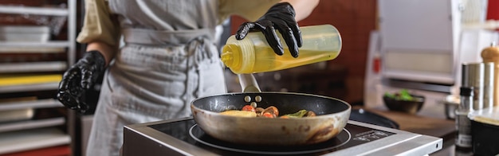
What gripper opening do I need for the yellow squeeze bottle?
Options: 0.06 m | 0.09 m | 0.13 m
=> 0.06 m
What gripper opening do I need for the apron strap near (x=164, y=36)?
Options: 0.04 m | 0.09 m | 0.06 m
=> 0.04 m
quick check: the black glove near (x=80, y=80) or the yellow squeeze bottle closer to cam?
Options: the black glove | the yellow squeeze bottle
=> the yellow squeeze bottle
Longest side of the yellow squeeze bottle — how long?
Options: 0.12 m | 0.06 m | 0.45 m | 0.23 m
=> 0.23 m
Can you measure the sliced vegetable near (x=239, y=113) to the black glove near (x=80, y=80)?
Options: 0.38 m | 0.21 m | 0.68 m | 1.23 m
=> 0.68 m
